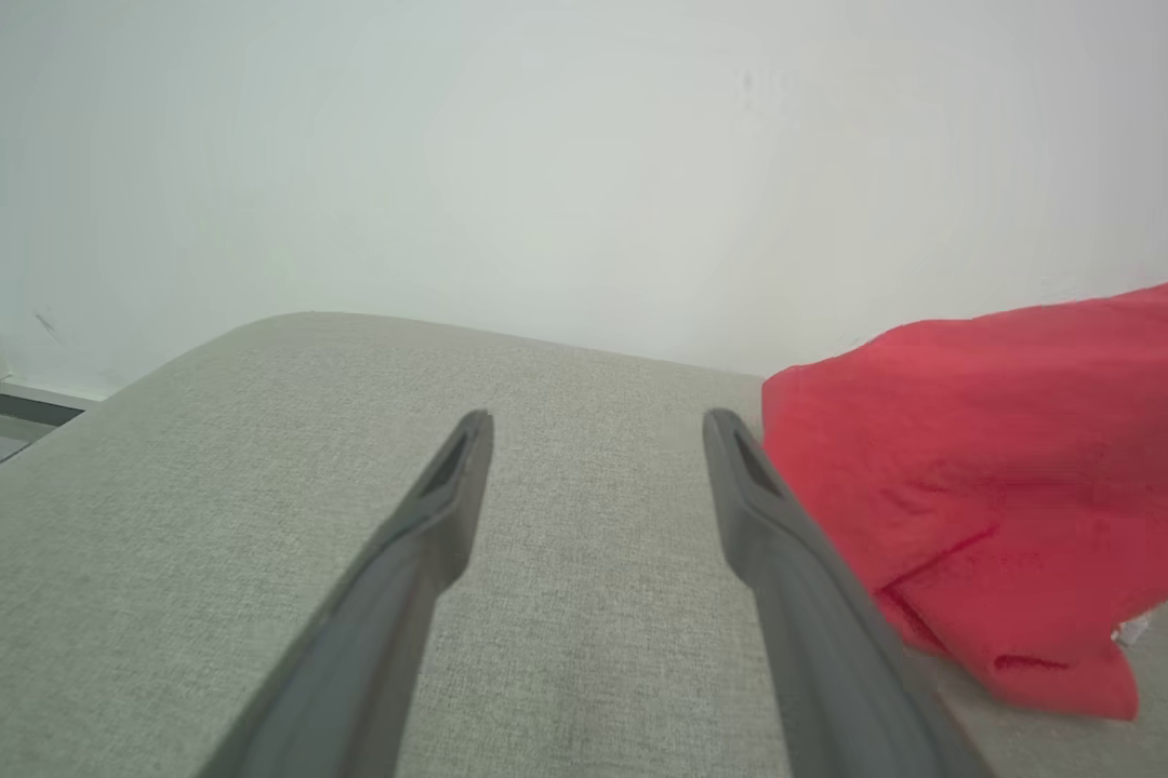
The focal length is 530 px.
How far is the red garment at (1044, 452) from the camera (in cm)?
21.9
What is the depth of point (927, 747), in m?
0.049
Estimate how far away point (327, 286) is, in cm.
61.7
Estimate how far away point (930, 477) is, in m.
0.224
